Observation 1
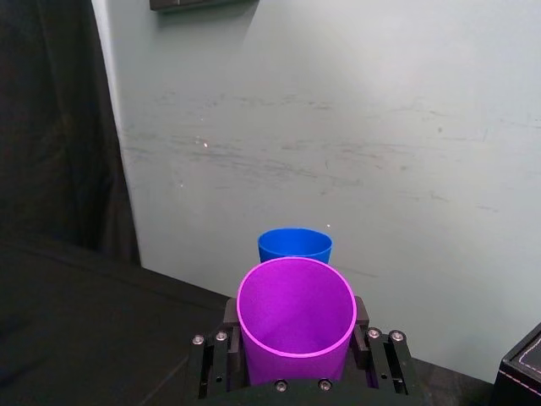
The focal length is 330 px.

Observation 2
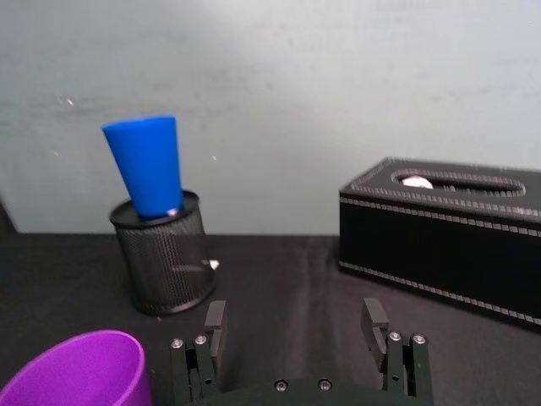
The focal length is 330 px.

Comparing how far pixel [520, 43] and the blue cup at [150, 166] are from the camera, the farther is pixel [520, 43].
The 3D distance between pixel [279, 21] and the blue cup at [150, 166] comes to 437 mm.
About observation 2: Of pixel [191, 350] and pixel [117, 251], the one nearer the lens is pixel [191, 350].
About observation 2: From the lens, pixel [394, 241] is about 307 mm away.
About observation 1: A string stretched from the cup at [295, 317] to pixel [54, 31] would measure 896 mm.
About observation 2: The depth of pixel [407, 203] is 285 mm.
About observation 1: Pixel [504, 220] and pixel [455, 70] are 253 mm apart.
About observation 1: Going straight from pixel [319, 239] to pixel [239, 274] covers 594 mm.
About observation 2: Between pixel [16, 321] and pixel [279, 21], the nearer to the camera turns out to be pixel [16, 321].
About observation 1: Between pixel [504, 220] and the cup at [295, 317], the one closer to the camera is the cup at [295, 317].
